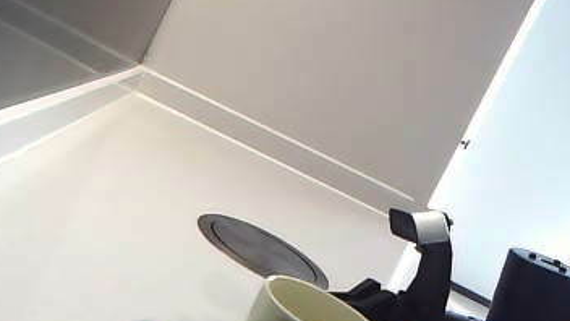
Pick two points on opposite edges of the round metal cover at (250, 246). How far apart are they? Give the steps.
True size ≈ 16.4 cm
Edges: (197, 220), (328, 285)
Size in pixels = √((328 - 197)² + (285 - 220)²) = 146 px
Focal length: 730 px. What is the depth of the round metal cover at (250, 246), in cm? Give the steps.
Distance = focal length × true size / size in pixels = 730 × 16.4 / 146 = 82.0 cm
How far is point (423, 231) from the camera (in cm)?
55.0
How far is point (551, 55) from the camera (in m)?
3.31
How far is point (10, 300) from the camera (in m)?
0.50
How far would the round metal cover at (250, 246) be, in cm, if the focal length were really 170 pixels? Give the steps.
Distance = focal length × true size / size in pixels = 170 × 16.4 / 146 = 19.1 cm
